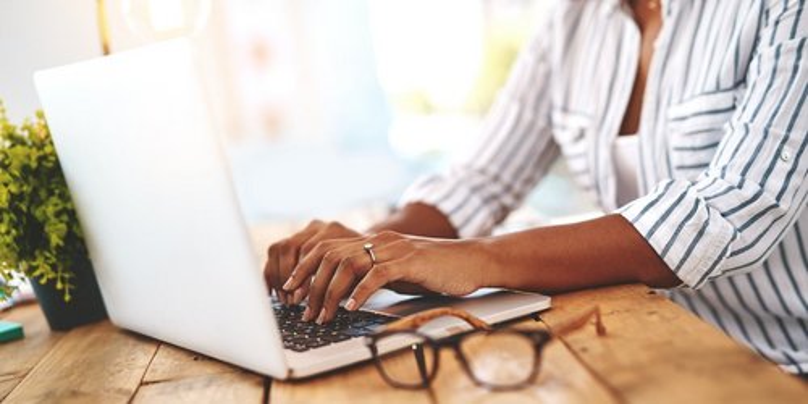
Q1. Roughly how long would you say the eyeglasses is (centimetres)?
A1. Approximately 16.6 centimeters

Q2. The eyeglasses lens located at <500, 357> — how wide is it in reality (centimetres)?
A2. Approximately 5.3 centimeters

